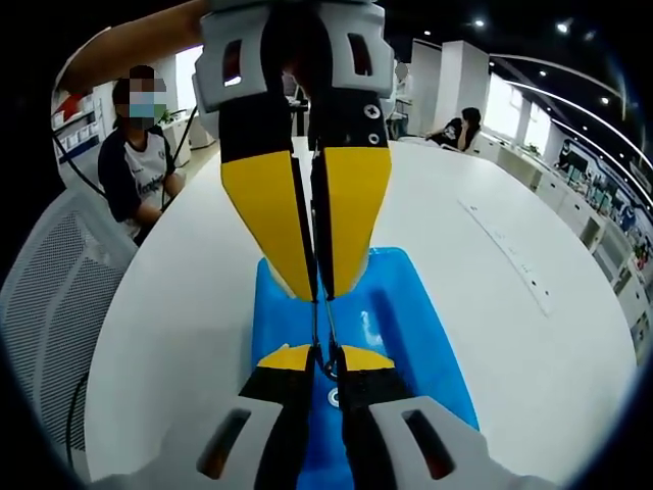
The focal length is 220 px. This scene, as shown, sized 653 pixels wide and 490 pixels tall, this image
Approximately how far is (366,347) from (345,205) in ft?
0.460

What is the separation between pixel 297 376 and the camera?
0.074m

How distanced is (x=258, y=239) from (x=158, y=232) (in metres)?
0.326

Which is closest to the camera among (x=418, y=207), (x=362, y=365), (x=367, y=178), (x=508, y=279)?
(x=367, y=178)

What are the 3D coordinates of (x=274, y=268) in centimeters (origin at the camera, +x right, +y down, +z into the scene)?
(-1.6, 0.6, 6.4)

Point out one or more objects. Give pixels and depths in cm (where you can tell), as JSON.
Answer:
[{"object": "tweezers", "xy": [331, 319]}, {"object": "washer", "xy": [333, 397], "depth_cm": 13.0}]

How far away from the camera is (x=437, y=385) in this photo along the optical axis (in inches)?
4.39

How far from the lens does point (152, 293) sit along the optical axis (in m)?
0.184

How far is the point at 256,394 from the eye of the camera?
2.38 inches

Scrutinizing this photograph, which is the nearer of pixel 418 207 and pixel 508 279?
pixel 508 279

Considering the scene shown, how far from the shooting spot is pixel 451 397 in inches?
3.74

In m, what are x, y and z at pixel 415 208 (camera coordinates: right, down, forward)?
(0.146, -0.068, 0.338)

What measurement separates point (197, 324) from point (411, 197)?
0.378 m

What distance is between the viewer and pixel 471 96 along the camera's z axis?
259.0cm

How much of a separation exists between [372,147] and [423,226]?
0.901 ft

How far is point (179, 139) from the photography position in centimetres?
239.8

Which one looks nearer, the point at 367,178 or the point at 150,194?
the point at 367,178

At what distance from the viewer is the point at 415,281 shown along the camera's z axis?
0.154 metres
